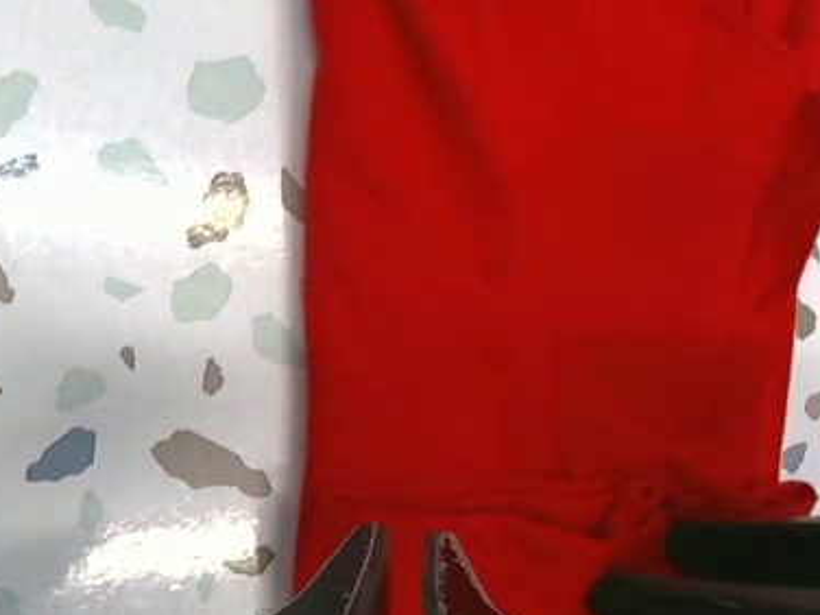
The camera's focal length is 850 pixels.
Measured at the fingertips, my distance to the red cloth at [585, 125] is 6 inches.
